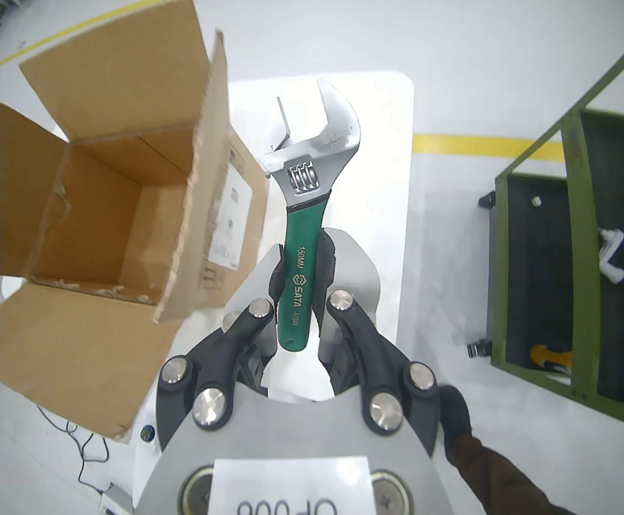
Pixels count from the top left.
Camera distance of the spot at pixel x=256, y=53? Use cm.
approx. 134.0 cm
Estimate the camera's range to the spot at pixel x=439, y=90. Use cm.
approx. 105.8 cm
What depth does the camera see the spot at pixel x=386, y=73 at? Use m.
approx. 0.429 m
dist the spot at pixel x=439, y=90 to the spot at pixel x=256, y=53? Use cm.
approx. 105.7 cm
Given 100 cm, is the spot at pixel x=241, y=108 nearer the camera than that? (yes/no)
yes
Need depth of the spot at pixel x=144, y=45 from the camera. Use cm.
approx. 23.8 cm
